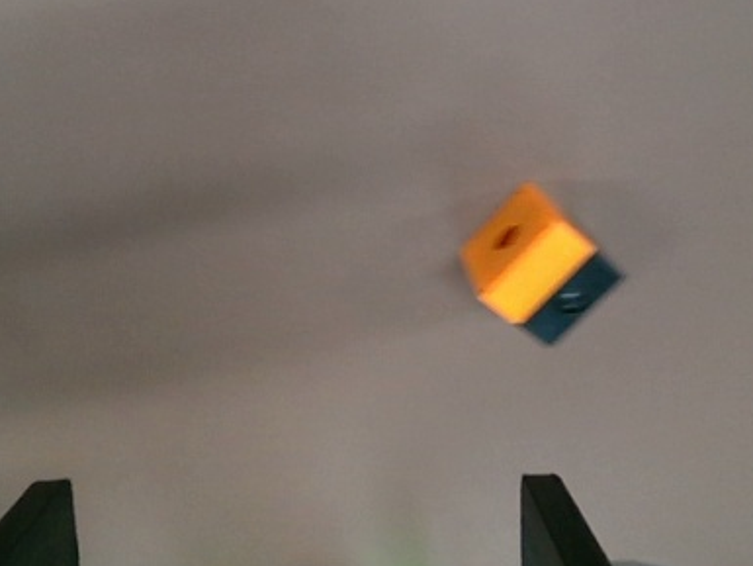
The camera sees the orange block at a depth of 49.3 centimeters.
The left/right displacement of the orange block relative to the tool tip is 12.6 centimeters right.
